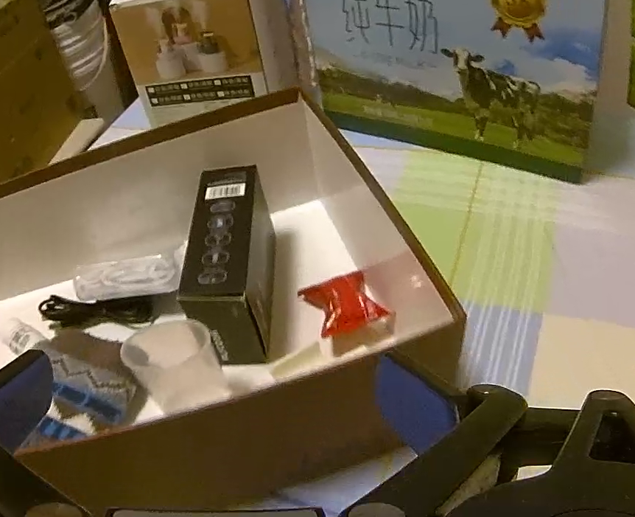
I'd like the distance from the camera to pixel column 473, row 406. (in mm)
around 95mm
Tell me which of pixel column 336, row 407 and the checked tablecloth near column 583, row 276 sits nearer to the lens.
pixel column 336, row 407
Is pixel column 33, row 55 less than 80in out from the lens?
yes
